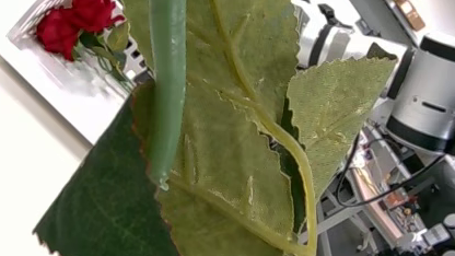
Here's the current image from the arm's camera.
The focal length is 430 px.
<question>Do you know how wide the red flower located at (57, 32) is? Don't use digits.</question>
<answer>seven centimetres</answer>
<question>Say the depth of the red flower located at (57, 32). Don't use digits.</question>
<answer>seventy centimetres</answer>
